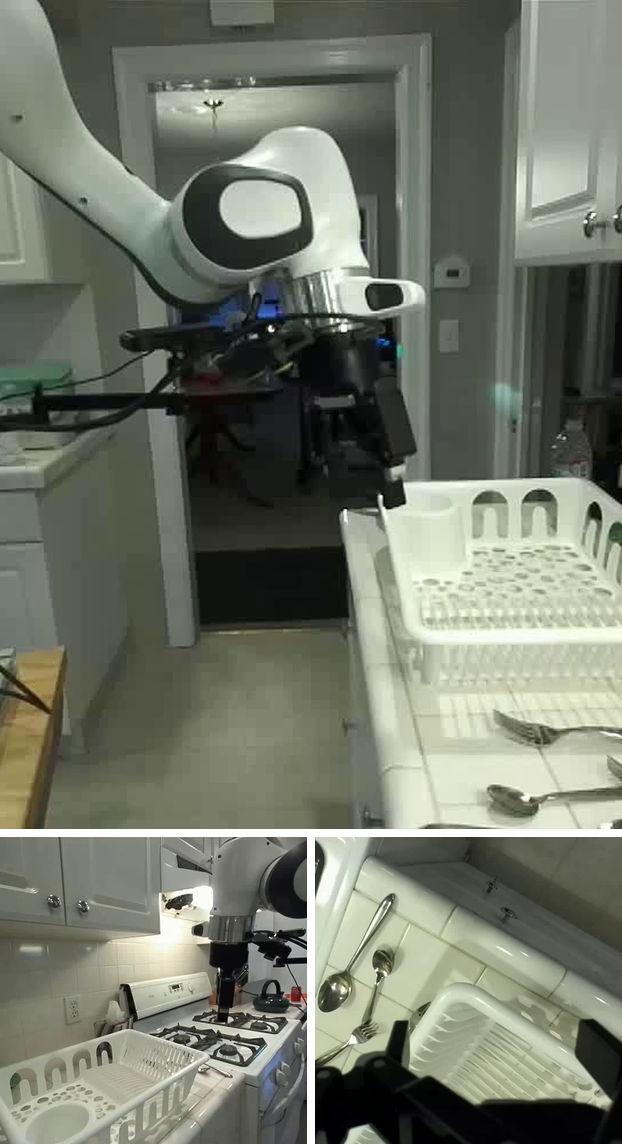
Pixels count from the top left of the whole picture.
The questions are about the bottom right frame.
Query: What's the z-distance of the large spoon at (335, 991) from the camera?
(A) 0.425 metres
(B) 0.195 metres
Result: A
Query: Camera-wise, the point at (526, 988) or the fork at (362, 1033), which is closer?
(A) the point at (526, 988)
(B) the fork at (362, 1033)
Result: A
Query: Is the small spoon at (382, 961) at less than 0.9 metres from the camera?
(A) Yes
(B) No
Result: A
